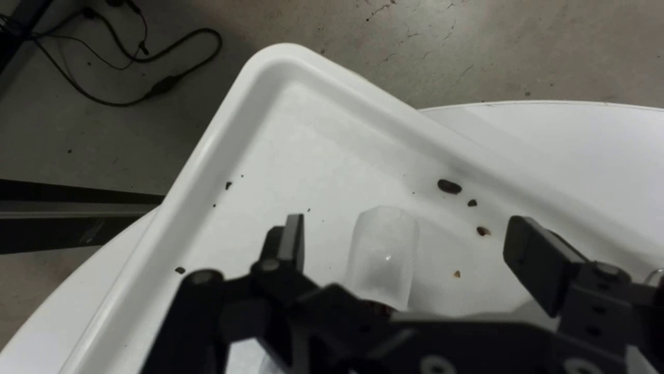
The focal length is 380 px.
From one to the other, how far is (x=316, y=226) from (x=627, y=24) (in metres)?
1.127

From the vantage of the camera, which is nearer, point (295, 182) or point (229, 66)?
point (295, 182)

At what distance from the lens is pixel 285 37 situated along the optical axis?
1.082 meters

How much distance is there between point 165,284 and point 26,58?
1.310 meters

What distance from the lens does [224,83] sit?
1.095 meters

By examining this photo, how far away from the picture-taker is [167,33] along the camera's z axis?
1123 mm

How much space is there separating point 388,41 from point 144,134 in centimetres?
74.8

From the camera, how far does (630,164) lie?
23.7 centimetres

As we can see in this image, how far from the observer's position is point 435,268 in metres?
0.241

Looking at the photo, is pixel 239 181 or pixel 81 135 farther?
pixel 81 135

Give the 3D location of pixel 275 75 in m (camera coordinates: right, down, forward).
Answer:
(-0.037, -0.073, 0.248)

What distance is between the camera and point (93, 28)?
1.151 metres

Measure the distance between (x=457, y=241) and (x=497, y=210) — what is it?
0.031 meters

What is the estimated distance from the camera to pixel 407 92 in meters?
1.026

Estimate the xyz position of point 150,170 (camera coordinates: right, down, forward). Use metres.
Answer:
(-0.523, -0.050, 1.101)

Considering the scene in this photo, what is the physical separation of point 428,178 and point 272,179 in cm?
10.4

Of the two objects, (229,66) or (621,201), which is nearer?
(621,201)

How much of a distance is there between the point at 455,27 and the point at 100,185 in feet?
3.605

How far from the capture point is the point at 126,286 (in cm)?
23.8

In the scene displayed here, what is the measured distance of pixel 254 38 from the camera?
1.093 meters

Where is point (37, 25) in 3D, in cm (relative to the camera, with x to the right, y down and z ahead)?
(-91.1, -50.1, 118.0)
